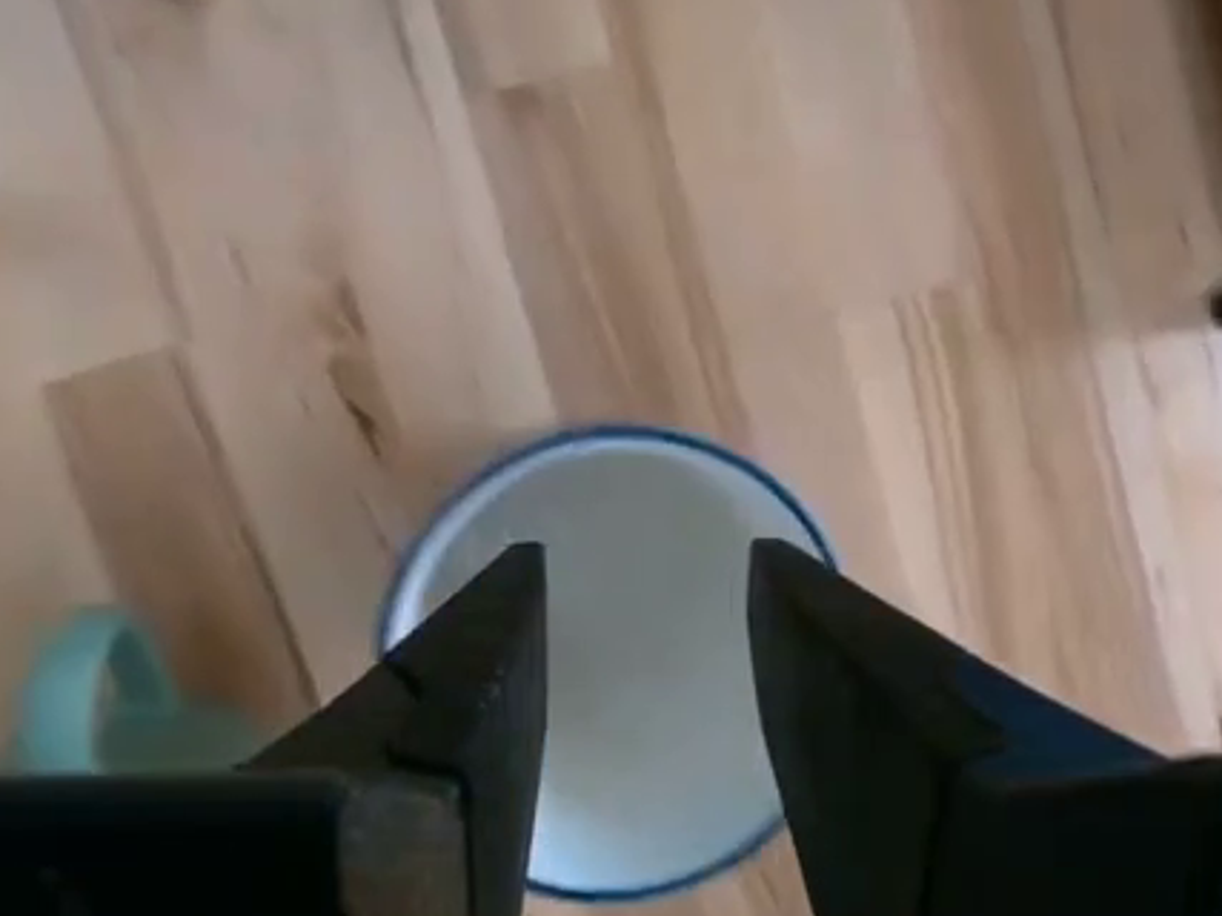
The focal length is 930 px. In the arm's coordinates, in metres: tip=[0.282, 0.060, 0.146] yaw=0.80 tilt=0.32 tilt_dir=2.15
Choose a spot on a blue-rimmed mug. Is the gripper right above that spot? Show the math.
Blue-rimmed mug: pixel (619, 513)
Where the gripper would land: (603, 514)
Error right in the picture ≈ 0.003 m
Error up in the picture ≈ 0.000 m
Picture right, in the arm's axes = (cos(yaw), sin(yaw)) = (cos(0.80), sin(0.80)) = (0.697, 0.717)
Picture up, in the arm's axes = (-sin(yaw), cos(yaw)) = (-0.717, 0.697)
Move = error right × picture right + error up × picture up = 0.003 × (0.697, 0.717) + 0.000 × (-0.717, 0.697) = (0.002, 0.002) m
Goal = tip + move = (0.282, 0.060) + (0.002, 0.002) = (0.284, 0.062) m
Length of the move = √(0.002² + 0.002²) = 0.003 m
Lined up (within 0.02 m)? 0.003 < 0.02, so yes
